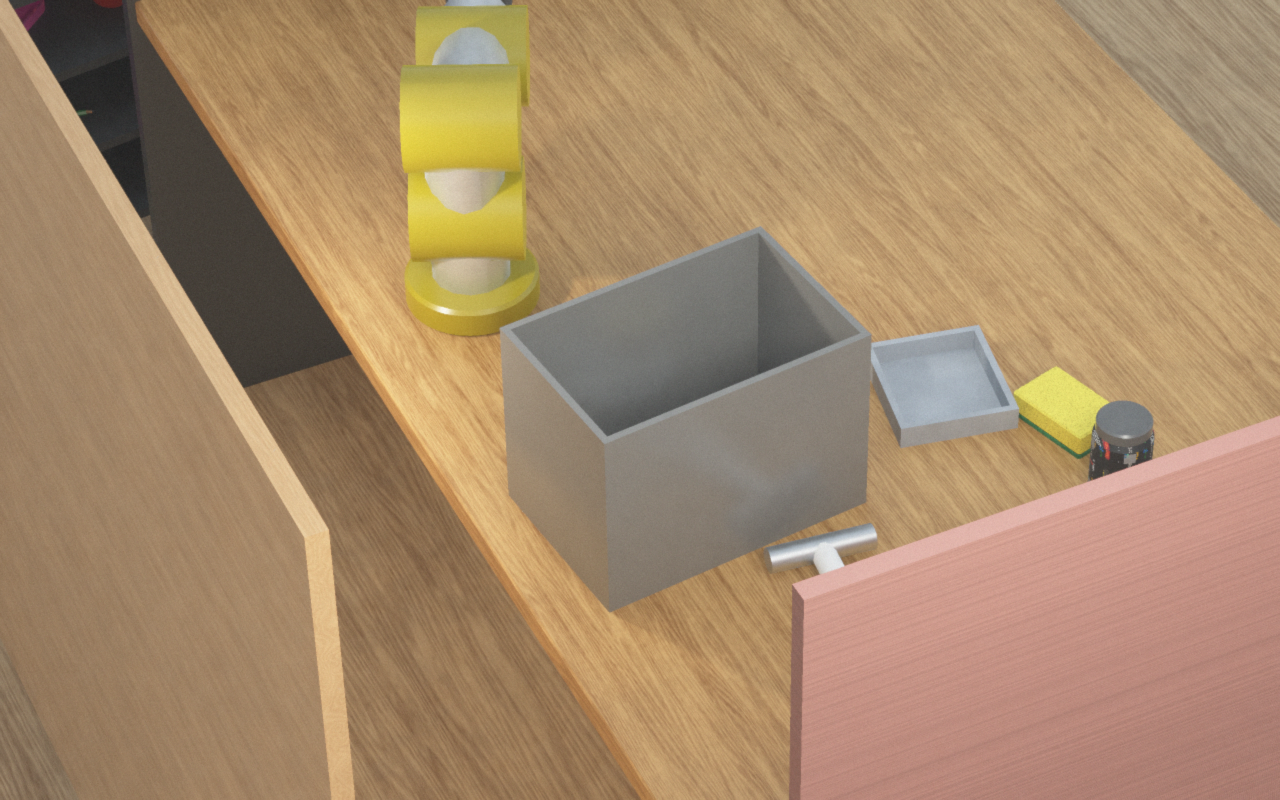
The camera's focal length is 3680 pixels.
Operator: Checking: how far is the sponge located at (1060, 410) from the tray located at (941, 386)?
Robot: 0.14 m
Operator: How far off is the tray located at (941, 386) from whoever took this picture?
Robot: 3.83 m
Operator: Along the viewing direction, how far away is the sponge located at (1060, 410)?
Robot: 3.76 m
